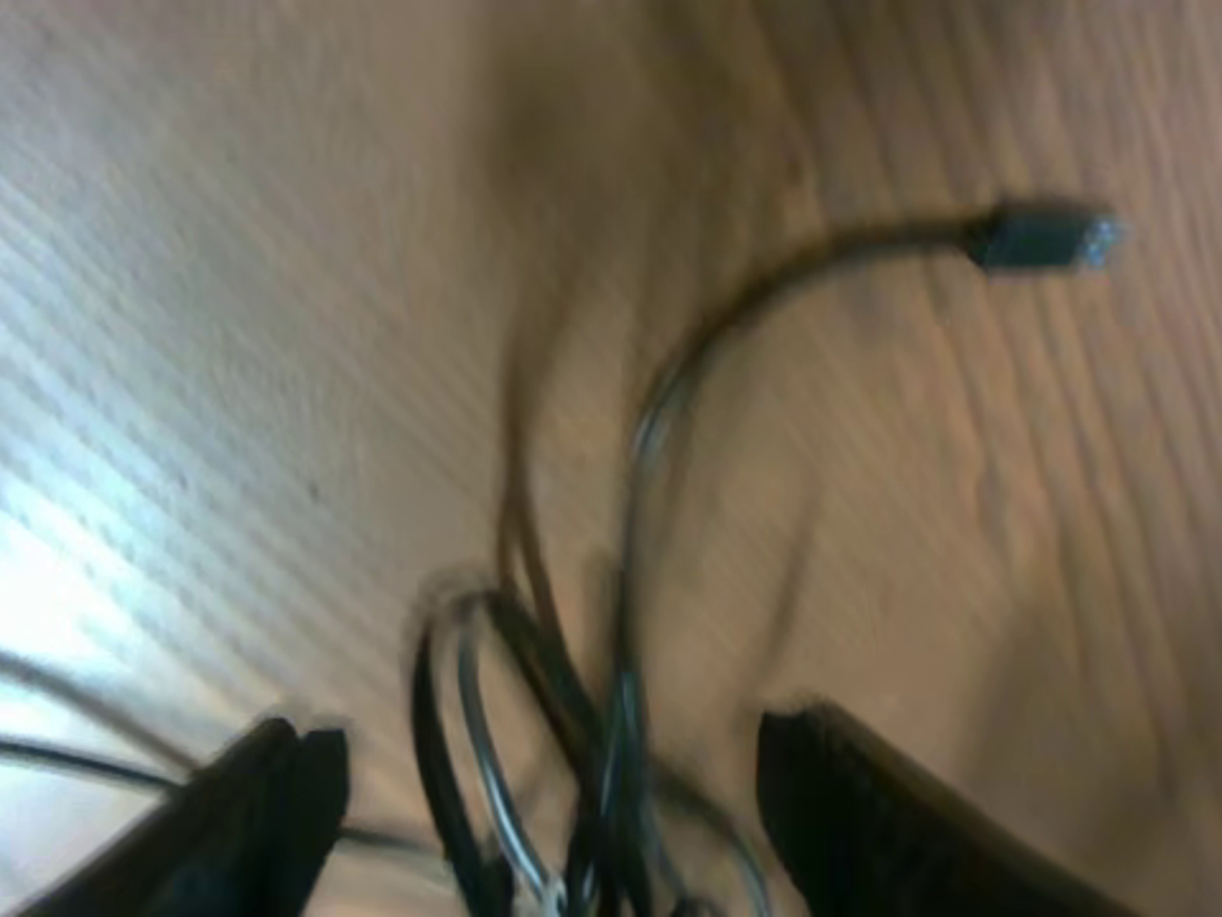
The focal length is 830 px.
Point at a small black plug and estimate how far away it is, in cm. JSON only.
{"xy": [1039, 238], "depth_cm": 20.9}
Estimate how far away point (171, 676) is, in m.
0.193
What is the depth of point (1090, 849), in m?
0.330
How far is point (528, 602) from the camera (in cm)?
21.1
